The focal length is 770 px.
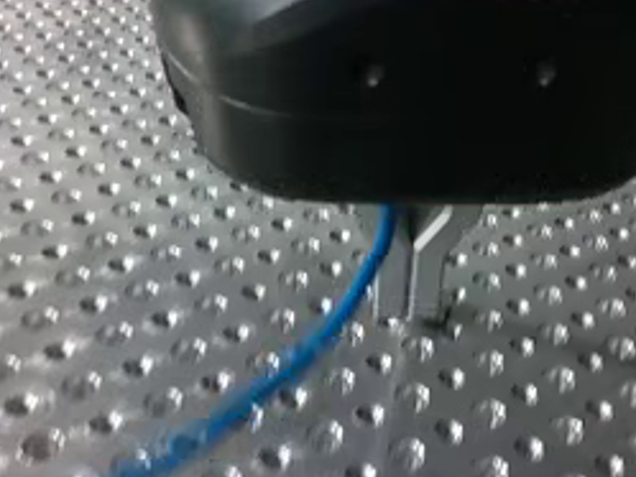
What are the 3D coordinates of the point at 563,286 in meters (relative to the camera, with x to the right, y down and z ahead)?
(0.080, 0.016, 0.251)

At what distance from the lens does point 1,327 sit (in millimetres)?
203

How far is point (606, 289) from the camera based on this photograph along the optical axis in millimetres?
253

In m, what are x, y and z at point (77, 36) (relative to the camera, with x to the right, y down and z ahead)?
(-0.114, -0.096, 0.380)

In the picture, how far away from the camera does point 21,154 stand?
0.279 meters

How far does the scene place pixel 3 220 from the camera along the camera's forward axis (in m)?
0.244

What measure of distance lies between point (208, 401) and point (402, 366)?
0.054m

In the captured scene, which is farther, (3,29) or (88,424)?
(3,29)

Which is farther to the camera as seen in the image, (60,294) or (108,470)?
(60,294)

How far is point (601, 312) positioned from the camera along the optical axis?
24.1 cm

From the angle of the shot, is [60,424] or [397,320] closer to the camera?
[60,424]

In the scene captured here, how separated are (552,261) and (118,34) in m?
0.243

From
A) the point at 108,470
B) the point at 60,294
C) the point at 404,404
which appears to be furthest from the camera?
the point at 60,294

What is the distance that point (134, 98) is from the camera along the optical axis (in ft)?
1.080

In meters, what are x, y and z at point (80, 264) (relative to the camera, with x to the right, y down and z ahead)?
(-0.069, 0.008, 0.230)

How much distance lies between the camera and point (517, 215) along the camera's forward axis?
287 mm

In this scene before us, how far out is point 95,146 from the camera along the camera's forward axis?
291mm

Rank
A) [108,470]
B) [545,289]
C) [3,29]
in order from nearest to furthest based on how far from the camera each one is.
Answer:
[108,470]
[545,289]
[3,29]

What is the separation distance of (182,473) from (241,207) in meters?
0.115

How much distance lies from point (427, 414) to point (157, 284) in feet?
0.284

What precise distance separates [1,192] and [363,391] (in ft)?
0.456

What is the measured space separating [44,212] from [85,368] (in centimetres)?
7.5

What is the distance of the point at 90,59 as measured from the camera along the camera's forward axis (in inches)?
14.09
